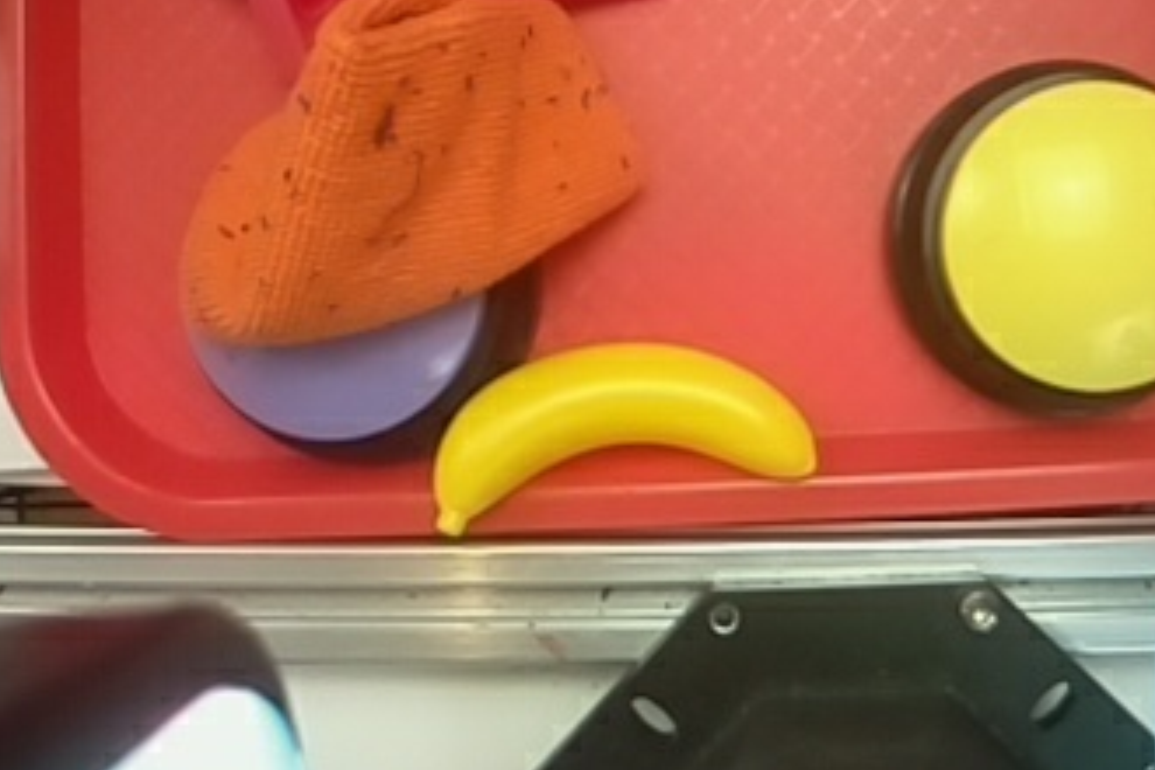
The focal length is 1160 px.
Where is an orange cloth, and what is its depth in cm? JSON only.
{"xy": [404, 155], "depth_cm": 21.9}
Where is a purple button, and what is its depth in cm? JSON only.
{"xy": [351, 383], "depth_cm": 26.2}
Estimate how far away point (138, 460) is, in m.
0.281
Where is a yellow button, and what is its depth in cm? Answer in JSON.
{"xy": [1090, 229], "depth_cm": 26.0}
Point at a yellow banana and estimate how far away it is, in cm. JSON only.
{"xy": [624, 421], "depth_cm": 27.4}
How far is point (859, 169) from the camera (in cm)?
29.3
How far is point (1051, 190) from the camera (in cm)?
26.1
